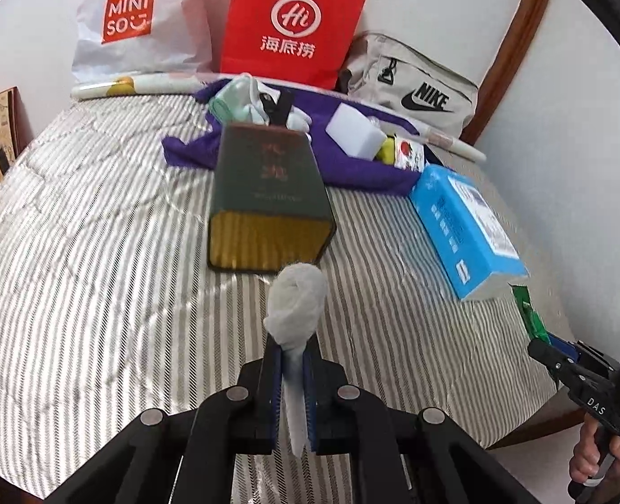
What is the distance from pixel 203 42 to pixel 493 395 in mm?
634

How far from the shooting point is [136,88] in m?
0.316

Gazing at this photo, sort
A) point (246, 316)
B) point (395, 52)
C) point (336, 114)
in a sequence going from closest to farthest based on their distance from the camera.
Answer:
1. point (246, 316)
2. point (336, 114)
3. point (395, 52)

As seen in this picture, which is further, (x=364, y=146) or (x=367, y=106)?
(x=367, y=106)

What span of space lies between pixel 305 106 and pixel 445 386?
420 millimetres

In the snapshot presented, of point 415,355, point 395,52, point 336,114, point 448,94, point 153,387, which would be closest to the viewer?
point 153,387

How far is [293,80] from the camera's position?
45.3 centimetres

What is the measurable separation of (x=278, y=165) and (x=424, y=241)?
195 millimetres

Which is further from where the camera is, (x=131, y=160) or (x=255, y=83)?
(x=255, y=83)

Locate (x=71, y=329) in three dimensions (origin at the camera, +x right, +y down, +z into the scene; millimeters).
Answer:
(-159, 49, 128)

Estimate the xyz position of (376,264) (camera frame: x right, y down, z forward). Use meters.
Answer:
(0.061, 0.011, 0.249)

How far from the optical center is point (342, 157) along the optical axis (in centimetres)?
27.7

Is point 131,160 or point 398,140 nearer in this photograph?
point 131,160

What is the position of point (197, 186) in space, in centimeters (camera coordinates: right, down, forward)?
(-10.6, -6.4, 24.4)

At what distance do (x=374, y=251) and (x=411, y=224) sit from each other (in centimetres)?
8.3

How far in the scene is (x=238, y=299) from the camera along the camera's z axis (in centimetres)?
18.6

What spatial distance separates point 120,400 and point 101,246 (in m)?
0.121

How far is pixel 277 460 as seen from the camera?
0.128 meters

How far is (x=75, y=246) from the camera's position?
16.3cm

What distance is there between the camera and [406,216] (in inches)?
12.53

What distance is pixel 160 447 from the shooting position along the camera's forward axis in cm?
4.9

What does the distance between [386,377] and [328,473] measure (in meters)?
0.082

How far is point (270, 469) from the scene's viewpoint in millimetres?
123
